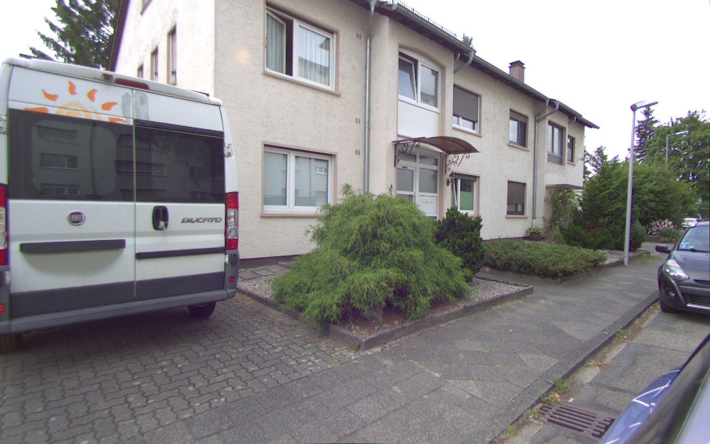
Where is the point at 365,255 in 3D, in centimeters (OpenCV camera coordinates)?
(18, 44, 451)

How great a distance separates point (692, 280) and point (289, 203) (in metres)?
6.91

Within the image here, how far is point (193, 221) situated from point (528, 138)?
608 inches

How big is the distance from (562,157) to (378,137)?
12.4 meters

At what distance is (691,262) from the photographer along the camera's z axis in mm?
5486

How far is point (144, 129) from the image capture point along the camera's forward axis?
3388 millimetres

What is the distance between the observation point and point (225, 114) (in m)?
3.95

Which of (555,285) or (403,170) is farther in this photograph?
(403,170)

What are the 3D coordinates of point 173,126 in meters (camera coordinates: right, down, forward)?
(-1.69, -0.84, 3.53)

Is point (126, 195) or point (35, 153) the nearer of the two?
point (35, 153)

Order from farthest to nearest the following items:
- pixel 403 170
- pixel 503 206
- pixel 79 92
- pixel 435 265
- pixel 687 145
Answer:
1. pixel 687 145
2. pixel 503 206
3. pixel 403 170
4. pixel 435 265
5. pixel 79 92

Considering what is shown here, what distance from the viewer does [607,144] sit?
12043 millimetres

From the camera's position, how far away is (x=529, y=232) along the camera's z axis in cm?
1581

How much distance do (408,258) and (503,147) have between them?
11.4m

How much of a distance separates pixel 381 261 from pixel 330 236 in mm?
828

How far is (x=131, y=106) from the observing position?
3355mm

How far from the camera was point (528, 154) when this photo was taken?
15530mm

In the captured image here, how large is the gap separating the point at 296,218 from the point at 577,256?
611 cm

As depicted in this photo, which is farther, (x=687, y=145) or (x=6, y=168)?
(x=687, y=145)

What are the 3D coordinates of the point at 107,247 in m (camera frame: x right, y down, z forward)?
(-2.15, 0.25, 3.25)

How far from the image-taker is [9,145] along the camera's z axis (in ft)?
9.26

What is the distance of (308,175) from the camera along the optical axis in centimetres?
834

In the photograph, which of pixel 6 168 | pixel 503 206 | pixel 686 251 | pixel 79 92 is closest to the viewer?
pixel 6 168
